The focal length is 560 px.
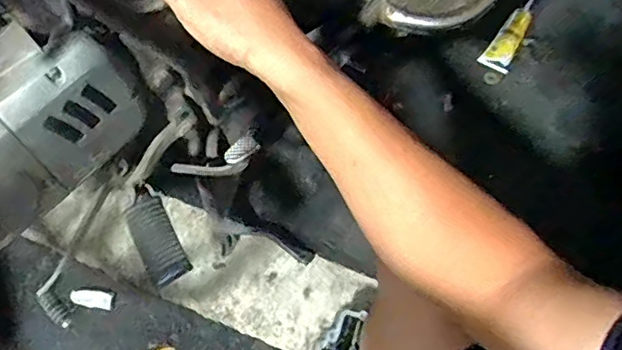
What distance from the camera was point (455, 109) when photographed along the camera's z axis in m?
1.08

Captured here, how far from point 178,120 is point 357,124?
282mm

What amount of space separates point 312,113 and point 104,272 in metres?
0.59

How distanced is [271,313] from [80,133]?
45.4cm

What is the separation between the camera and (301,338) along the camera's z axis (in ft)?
2.74

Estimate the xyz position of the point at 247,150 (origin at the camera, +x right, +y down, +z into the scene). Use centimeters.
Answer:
(-6.9, -2.7, 59.9)

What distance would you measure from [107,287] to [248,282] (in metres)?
0.21

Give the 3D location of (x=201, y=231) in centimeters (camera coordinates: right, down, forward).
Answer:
(-17.2, 8.9, 86.9)

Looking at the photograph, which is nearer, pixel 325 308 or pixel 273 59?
pixel 273 59

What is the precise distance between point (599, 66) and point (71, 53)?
0.99 metres

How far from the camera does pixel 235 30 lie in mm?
343

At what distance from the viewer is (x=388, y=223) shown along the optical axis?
39.0 centimetres

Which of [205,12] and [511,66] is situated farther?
[511,66]

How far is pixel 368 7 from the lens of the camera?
1.808ft

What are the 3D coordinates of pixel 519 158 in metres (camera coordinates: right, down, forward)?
(0.411, -0.033, 1.115)

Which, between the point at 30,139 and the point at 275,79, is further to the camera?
the point at 30,139

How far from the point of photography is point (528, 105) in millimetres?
1050

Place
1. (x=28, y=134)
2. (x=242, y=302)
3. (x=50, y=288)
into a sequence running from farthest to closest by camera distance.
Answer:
(x=242, y=302), (x=50, y=288), (x=28, y=134)

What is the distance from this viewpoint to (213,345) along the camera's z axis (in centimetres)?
80.9

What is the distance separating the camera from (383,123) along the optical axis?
1.249 ft

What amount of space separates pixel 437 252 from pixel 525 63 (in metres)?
0.83

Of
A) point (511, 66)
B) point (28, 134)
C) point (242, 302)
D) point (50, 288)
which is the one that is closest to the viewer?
point (28, 134)

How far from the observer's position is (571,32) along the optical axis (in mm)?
1261
